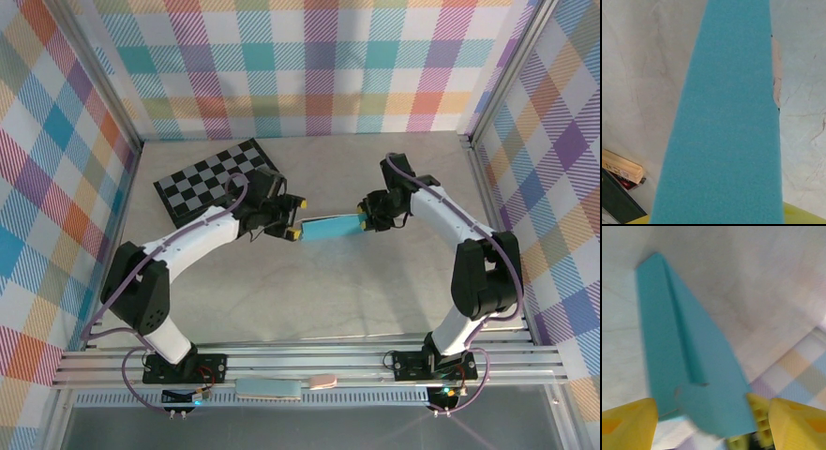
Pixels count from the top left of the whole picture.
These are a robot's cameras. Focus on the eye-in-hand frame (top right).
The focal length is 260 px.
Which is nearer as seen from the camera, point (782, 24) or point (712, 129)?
point (712, 129)

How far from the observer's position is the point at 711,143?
0.222 feet

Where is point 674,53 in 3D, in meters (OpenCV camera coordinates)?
(-0.029, -0.042, 0.190)

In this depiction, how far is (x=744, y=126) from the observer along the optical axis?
7.1cm

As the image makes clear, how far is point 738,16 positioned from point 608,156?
306mm

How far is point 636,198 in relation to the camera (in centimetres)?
45.8

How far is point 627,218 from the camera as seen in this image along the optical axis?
1.501ft

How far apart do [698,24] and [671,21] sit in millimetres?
19

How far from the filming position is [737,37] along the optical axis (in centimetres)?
9.6

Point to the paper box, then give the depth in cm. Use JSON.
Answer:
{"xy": [728, 154], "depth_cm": 6.6}

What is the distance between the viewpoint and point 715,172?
63 mm

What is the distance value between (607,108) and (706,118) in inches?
9.25

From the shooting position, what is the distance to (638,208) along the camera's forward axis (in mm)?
477

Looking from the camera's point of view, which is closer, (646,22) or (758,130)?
(758,130)

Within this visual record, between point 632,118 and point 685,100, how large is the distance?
0.213 metres

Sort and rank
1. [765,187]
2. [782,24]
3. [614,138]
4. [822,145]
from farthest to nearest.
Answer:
[614,138]
[822,145]
[782,24]
[765,187]

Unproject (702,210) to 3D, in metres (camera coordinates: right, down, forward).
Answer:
(-0.003, 0.021, 0.057)

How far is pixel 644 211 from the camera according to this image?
0.490 meters
